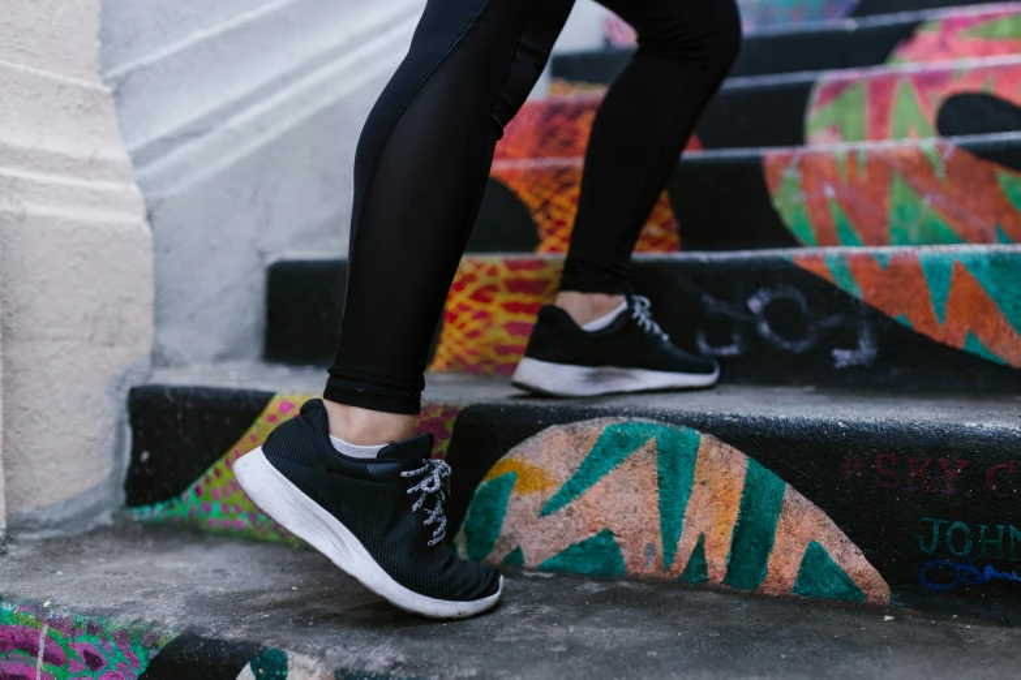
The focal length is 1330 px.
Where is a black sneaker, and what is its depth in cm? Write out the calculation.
Pixel: (369, 516)
Edges: (267, 440), (494, 602)
Apparent size = √((494 − 267)² + (602 − 440)²) = 279 px
Real size ≈ 25.2 cm
Distance from the camera = focal length × real size / apparent size = 1330 × 25.2 / 279 = 120.1 cm
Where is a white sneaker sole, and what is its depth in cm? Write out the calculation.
Pixel: (338, 538)
Edges: (234, 468), (466, 616)
Apparent size = √((466 − 234)² + (616 − 468)²) = 275 px
Real size ≈ 24.8 cm
Distance from the camera = focal length × real size / apparent size = 1330 × 24.8 / 275 = 119.9 cm
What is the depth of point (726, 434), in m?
1.333
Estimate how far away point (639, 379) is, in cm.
152.7
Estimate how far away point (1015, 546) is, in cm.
122.5
